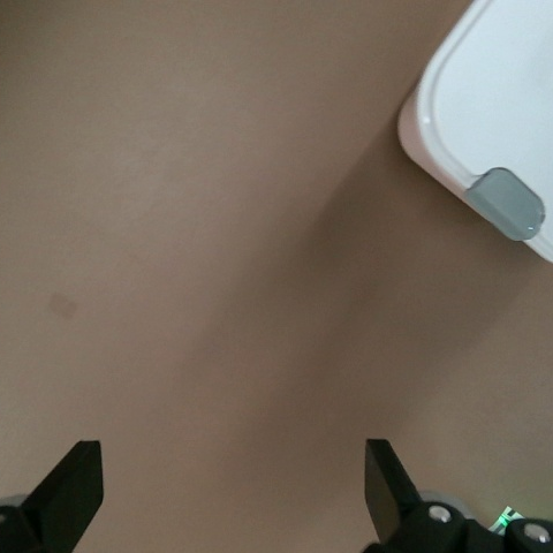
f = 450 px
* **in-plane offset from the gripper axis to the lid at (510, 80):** right: 20.7cm / up: 20.5cm
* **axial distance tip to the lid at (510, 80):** 20.7cm
